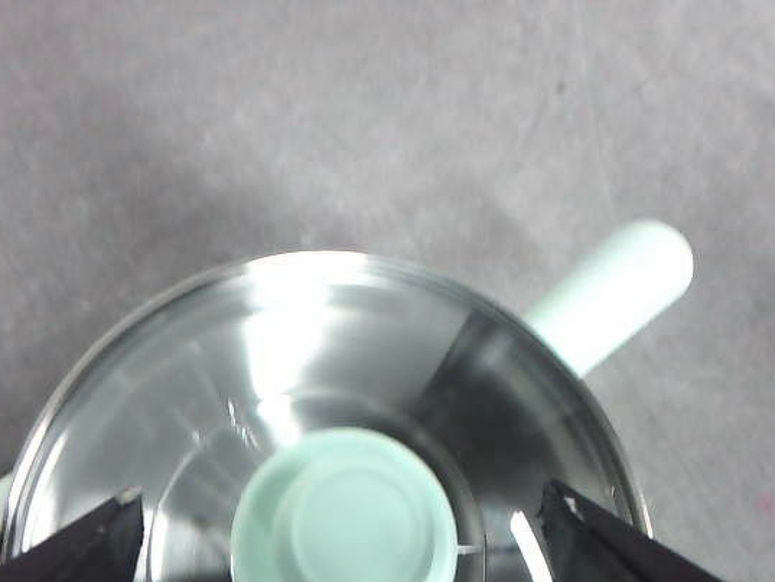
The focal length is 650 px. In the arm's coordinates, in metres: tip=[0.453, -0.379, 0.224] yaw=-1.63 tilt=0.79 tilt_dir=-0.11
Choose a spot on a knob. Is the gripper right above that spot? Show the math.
Knob: pixel (347, 546)
Going straight down, the gripper lands at: (349, 504)
Offset right in the image ≈ -0.001 m
Offset up in the image ≈ -0.008 m
Image right, in the arm's axes = (cos(yaw), sin(yaw)) = (cos(-1.63), sin(-1.63)) = (-0.059, -0.998)
Image up, in the arm's axes = (-sin(yaw), cos(yaw)) = (0.998, -0.059)
Move = offset right · image right + offset up · image up = -0.001 · (-0.059, -0.998) + (-0.008) · (0.998, -0.059) = (-0.008, 0.001) m
Target = tip + move = (0.453, -0.379) + (-0.008, 0.001) = (0.445, -0.378) m
Length of the move = √((-0.008)² + 0.001²) = 0.008 m
Lined up (within 0.02 m)? 0.008 < 0.02, so yes
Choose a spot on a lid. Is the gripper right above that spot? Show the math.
Lid: pixel (292, 348)
Going straight down, the gripper lands at: (349, 504)
Offset right in the image ≈ -0.014 m
Offset up in the image ≈ 0.056 m
Image right, in the arm's axes = (cos(yaw), sin(yaw)) = (cos(-1.63), sin(-1.63)) = (-0.059, -0.998)
Image up, in the arm's axes = (-sin(yaw), cos(yaw)) = (0.998, -0.059)
Move = offset right · image right + offset up · image up = -0.014 · (-0.059, -0.998) + 0.056 · (0.998, -0.059) = (0.057, 0.011) m
Target = tip + move = (0.453, -0.379) + (0.057, 0.011) = (0.510, -0.368) m
Length of the move = √(0.057² + 0.011²) = 0.058 m
Lined up (within 0.02 m)? 0.058 ≥ 0.02, so no
